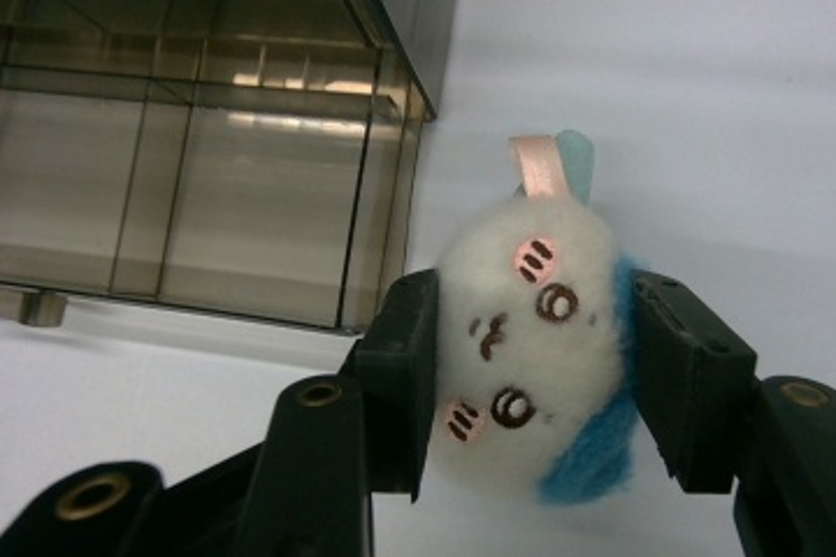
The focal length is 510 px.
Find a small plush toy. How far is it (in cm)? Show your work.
Position in the image: (535, 421)
Edges: (530, 494), (544, 137)
Span in the image = √((544 − 530)² + (494 − 137)²) = 357 px
Physical span ≈ 6.4 cm
Depth = focal length × physical span / span in the image = 510 × 6.4 / 357 = 9.1 cm
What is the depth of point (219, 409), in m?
0.151
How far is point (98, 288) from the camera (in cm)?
16.0
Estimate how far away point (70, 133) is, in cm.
16.8
